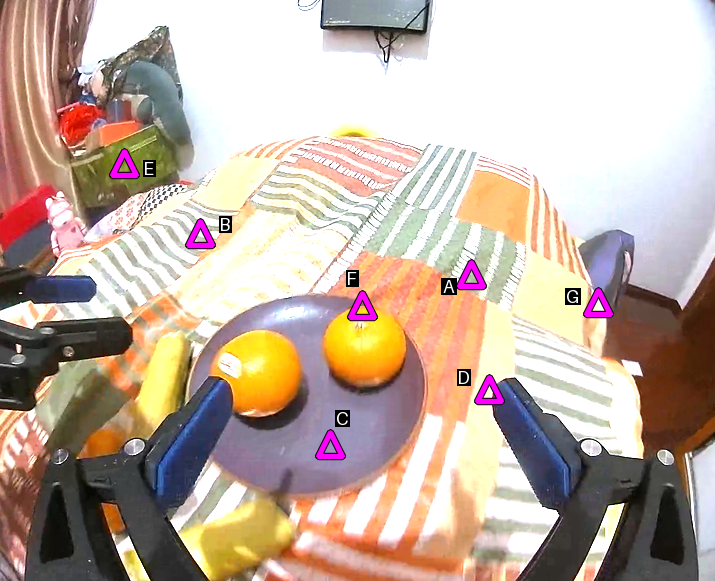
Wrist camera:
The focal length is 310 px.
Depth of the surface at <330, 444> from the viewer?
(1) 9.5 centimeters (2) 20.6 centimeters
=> (2) 20.6 centimeters
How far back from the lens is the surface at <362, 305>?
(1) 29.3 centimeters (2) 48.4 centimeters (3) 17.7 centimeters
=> (1) 29.3 centimeters
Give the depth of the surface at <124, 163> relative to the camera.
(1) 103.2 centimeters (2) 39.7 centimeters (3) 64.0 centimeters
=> (1) 103.2 centimeters
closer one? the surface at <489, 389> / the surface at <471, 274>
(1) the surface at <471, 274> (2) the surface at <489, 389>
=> (2) the surface at <489, 389>
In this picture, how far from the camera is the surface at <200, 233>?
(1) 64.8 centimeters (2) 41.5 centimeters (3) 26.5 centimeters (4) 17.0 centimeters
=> (2) 41.5 centimeters
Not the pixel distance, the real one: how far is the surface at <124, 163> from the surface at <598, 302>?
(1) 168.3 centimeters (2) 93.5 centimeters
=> (1) 168.3 centimeters
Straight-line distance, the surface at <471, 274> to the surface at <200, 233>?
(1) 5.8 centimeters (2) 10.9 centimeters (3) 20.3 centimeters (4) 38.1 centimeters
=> (4) 38.1 centimeters
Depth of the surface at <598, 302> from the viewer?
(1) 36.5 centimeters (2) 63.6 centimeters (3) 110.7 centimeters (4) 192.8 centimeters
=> (1) 36.5 centimeters
